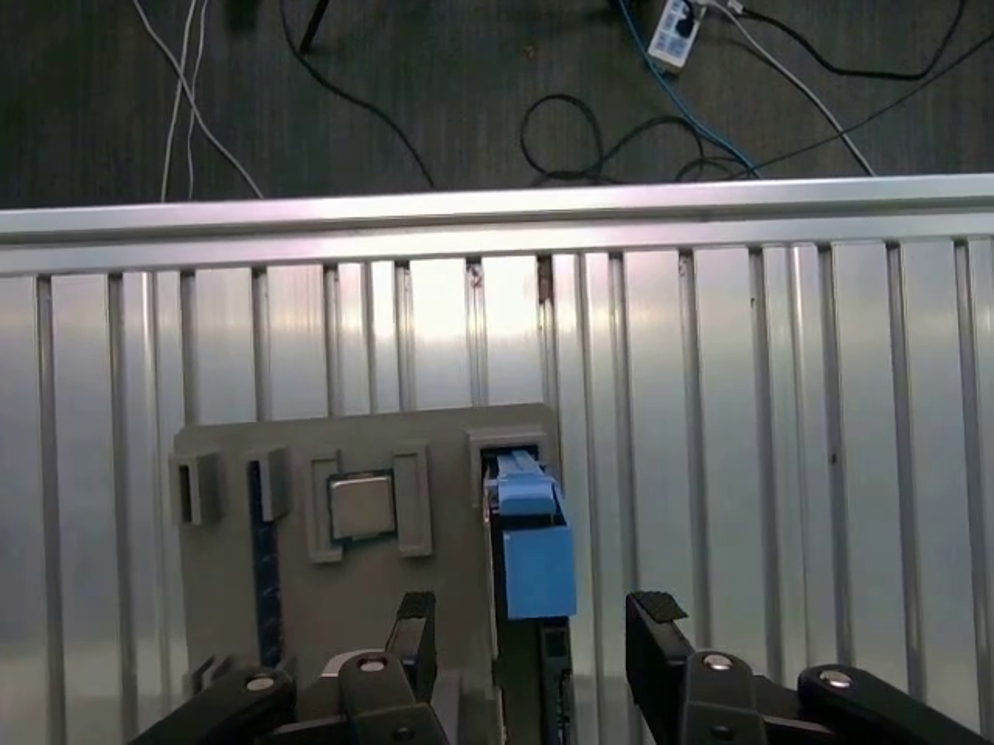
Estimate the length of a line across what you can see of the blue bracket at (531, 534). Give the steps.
Actual size ≈ 2.0 cm
Opposite edges: (503, 538), (570, 529)
Size in pixels = √((570 - 503)² + (538 - 529)²) = 68 px
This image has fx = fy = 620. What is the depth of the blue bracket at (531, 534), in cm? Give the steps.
Depth = focal length · actual size / size in pixels = 620 · 2.0 / 68 = 18.2 cm
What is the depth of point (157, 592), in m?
0.339
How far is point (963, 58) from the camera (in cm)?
122.4
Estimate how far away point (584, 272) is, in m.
0.348
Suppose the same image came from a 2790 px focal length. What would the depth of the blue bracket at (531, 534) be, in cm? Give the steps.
Depth = focal length · actual size / size in pixels = 2790 · 2.0 / 68 = 82.1 cm
